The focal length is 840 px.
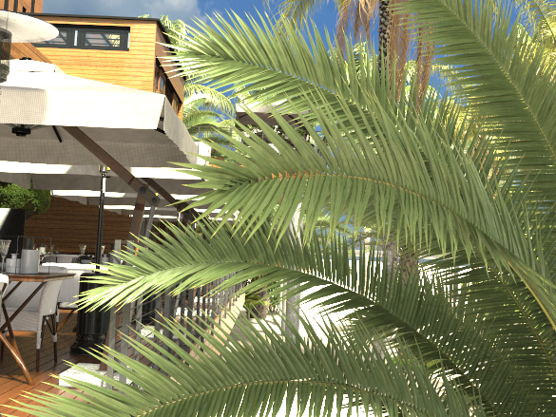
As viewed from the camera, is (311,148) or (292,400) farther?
(292,400)

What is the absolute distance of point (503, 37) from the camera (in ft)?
13.0

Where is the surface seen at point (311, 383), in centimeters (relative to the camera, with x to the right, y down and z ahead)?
(11, 58, 283)

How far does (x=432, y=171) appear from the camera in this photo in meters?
2.49

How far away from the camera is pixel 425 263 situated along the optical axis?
430 cm

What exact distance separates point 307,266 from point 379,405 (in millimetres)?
1142

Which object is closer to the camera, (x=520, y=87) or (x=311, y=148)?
(x=311, y=148)

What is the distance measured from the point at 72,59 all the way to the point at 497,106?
19732mm

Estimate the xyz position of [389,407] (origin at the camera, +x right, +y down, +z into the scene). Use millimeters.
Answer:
(366, 652, 2812)

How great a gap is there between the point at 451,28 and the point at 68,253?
60.2 ft

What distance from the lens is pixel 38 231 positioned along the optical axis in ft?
72.3

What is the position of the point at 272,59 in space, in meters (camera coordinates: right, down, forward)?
(-0.02, -0.61, 3.42)

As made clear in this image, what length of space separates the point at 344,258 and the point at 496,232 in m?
1.28

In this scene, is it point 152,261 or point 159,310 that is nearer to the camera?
point 152,261

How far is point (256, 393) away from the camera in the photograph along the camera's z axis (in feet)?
8.87

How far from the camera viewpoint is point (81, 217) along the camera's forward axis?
22.1 meters

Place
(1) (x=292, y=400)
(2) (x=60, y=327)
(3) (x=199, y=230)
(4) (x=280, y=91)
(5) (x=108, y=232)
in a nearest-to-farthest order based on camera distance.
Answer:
(1) (x=292, y=400) → (4) (x=280, y=91) → (2) (x=60, y=327) → (5) (x=108, y=232) → (3) (x=199, y=230)

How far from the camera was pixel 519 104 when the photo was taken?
3964mm

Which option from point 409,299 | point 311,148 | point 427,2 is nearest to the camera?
point 311,148

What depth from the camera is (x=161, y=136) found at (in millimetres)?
7224

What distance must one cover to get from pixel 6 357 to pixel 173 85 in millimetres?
20342

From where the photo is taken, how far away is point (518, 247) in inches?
111

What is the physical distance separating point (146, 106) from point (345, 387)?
2.65m
